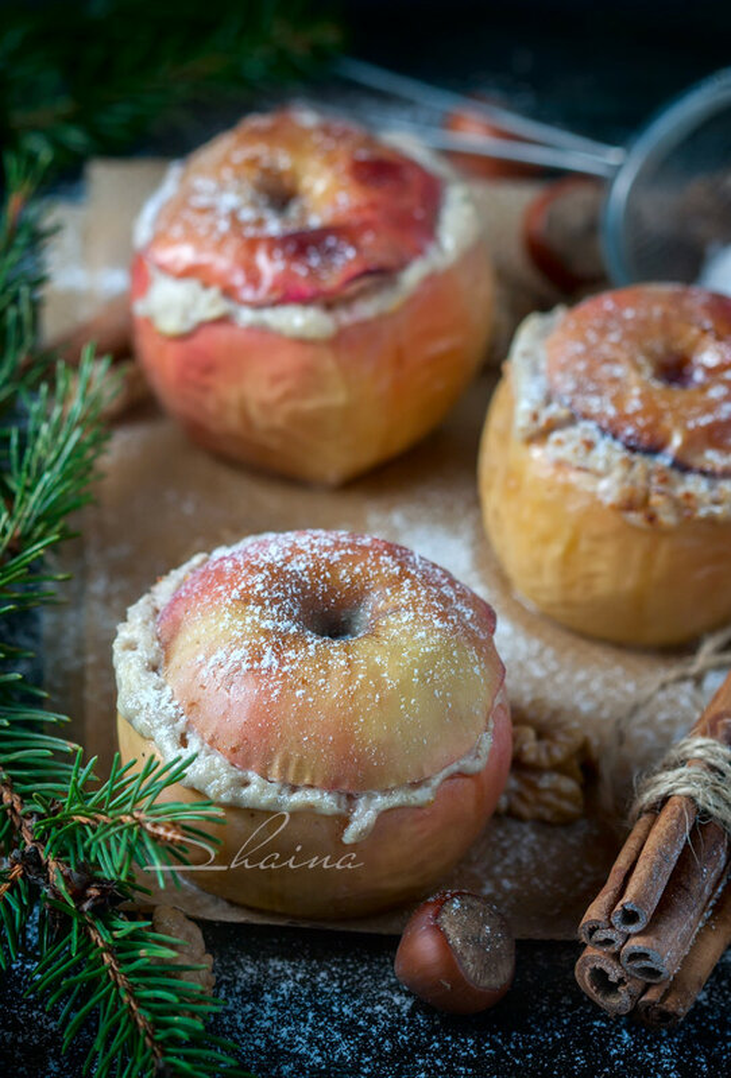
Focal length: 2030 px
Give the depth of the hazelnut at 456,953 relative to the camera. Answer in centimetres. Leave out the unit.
37.3
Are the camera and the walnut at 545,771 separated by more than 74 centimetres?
no
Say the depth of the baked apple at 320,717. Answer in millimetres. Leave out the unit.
371
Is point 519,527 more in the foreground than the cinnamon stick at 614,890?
no
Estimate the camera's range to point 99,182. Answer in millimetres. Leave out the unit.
591
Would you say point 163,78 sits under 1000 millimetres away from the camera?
yes
